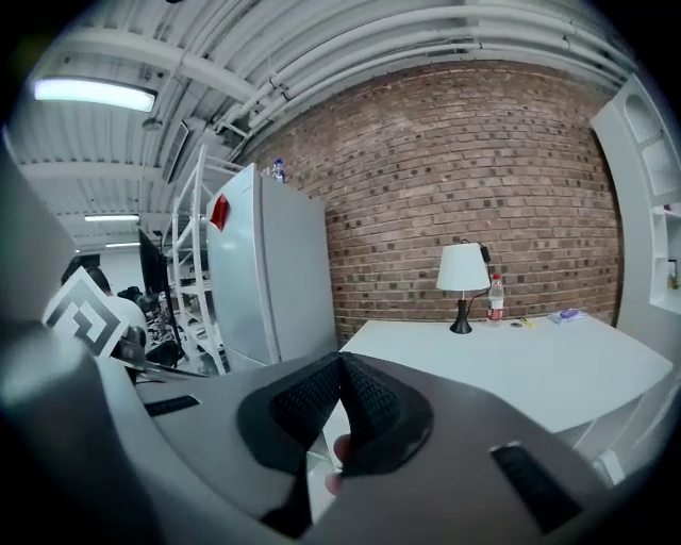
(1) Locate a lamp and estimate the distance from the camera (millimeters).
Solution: 462,270, 488 millimeters
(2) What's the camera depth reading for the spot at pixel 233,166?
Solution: 942 millimeters
